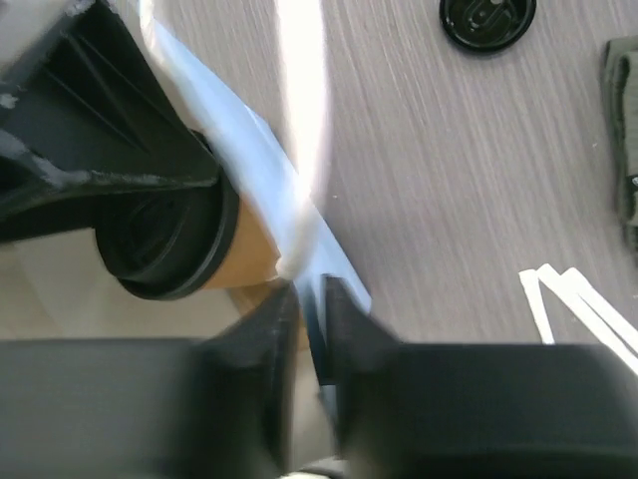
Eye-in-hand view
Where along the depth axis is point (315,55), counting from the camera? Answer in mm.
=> 404 mm
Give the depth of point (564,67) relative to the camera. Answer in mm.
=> 389 mm
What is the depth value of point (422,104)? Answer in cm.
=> 39.7 cm
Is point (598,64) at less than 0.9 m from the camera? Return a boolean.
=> true
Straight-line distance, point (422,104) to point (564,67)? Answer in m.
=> 0.147 m
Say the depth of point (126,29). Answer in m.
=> 0.129 m
